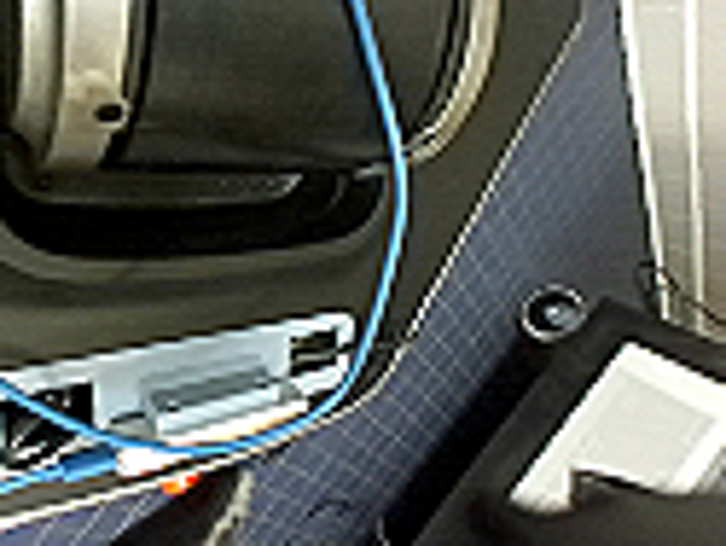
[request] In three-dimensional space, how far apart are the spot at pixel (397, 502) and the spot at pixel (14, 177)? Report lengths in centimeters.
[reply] about 111.9 cm
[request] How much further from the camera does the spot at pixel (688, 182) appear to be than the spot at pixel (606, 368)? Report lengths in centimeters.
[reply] about 31.3 cm
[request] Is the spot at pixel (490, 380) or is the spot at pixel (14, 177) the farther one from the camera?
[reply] the spot at pixel (490, 380)
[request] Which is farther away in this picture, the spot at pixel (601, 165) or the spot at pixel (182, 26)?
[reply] the spot at pixel (601, 165)
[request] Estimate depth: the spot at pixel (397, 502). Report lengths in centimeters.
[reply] about 116.3 cm
